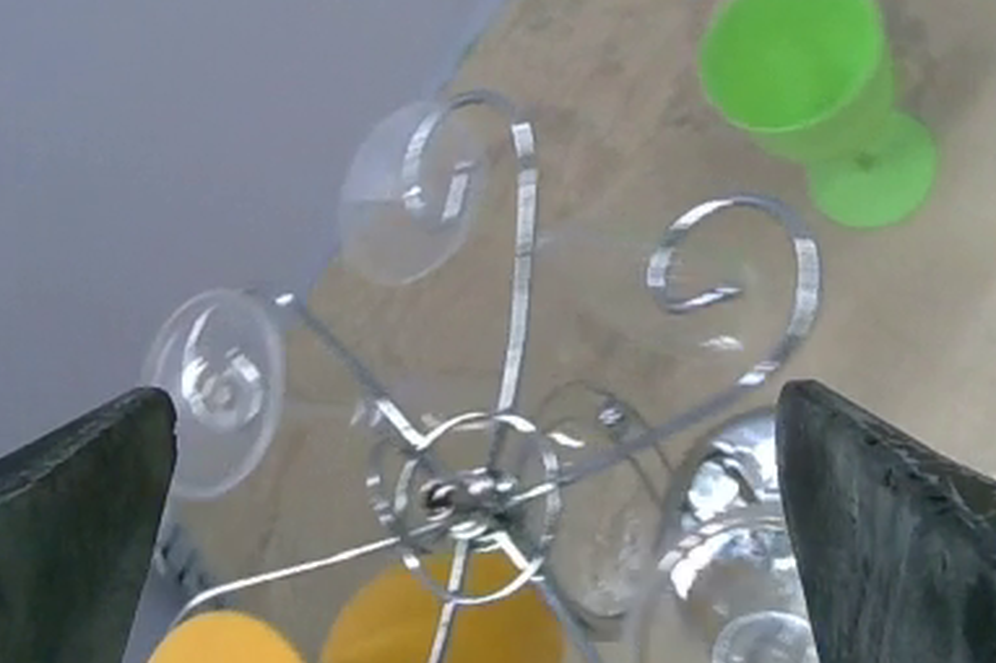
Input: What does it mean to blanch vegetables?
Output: Boil them briefly, then cool them quickly.
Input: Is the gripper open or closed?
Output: The gripper is open, with its two fingers wide apart.
Input: Find the distance between the green goblet at x=802, y=68 and the camera. (in inches) Leave out the unit.
Output: 20.4
Input: Does reaching the green goblet at x=802, y=68 mean moving the hand left or right?
Output: right
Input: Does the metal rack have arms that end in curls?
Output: Yes, some of the rack's arms end in curls.
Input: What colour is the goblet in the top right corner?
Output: The goblet in the top right corner is bright green.
